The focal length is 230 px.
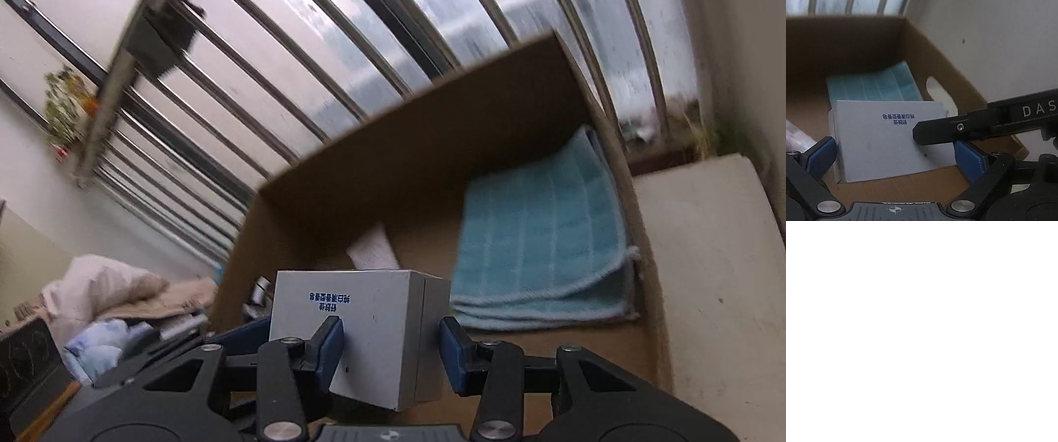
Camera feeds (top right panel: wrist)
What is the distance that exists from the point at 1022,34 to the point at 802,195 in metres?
0.622

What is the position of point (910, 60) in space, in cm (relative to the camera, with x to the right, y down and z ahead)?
(-1.8, -8.0, 35.9)

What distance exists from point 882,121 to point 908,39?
0.785 feet

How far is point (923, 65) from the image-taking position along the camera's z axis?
0.340 metres

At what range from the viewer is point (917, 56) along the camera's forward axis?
0.344m

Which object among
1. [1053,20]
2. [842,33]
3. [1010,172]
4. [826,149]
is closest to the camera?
[1010,172]

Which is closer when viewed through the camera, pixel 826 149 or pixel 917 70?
pixel 826 149

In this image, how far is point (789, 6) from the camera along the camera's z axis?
521 mm

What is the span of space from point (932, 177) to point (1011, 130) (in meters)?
0.200

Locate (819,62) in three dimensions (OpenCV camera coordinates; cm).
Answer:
(-14.9, -6.8, 30.4)

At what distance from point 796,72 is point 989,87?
0.548 m

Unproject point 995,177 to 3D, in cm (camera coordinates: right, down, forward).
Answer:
(2.9, 2.6, 8.4)

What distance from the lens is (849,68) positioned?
34.2 centimetres

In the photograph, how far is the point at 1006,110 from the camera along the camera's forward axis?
11.3cm

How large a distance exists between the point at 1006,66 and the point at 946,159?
1.752ft

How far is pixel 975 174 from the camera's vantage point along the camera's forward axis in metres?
0.115

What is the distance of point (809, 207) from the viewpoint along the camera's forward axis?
0.198 feet

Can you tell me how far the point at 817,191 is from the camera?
6.9 cm

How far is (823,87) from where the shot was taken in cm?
32.2

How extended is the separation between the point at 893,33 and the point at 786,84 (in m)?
0.186

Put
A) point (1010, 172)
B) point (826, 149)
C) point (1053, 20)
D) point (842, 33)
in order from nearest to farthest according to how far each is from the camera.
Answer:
point (1010, 172), point (826, 149), point (842, 33), point (1053, 20)
